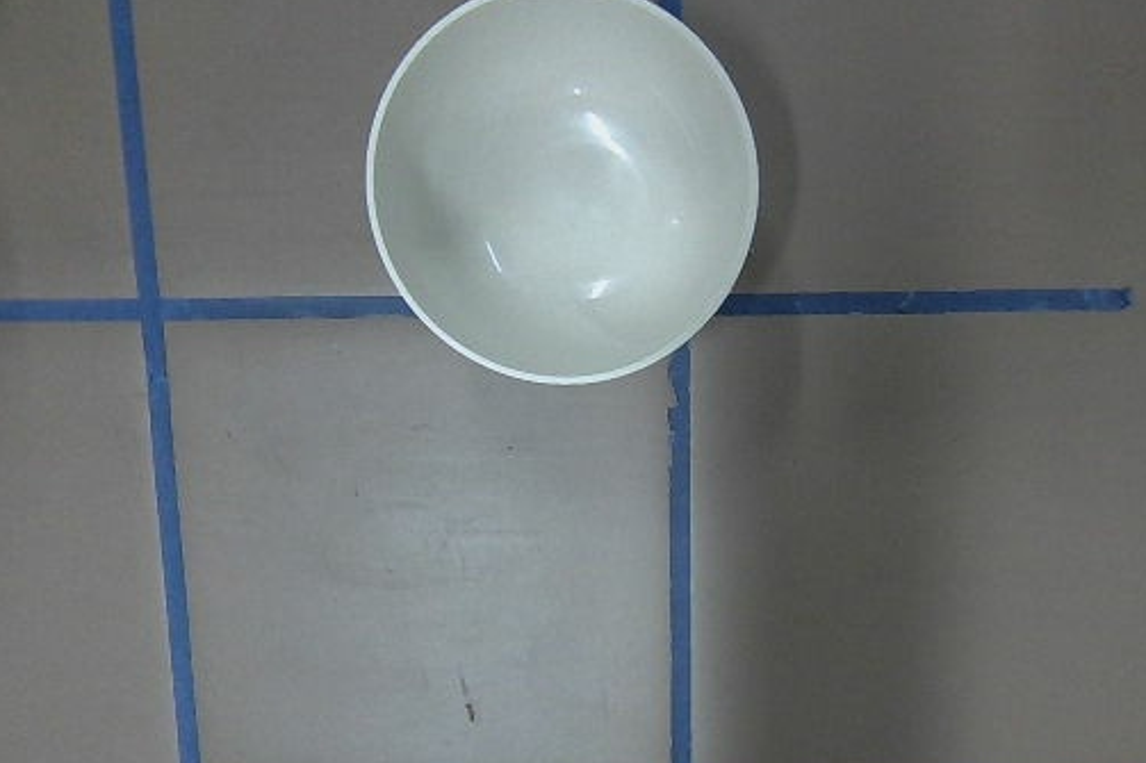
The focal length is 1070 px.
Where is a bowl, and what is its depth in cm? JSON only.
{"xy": [563, 167], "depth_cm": 47.3}
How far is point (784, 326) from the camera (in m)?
0.489
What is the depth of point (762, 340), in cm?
49.1
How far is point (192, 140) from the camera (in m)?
0.471
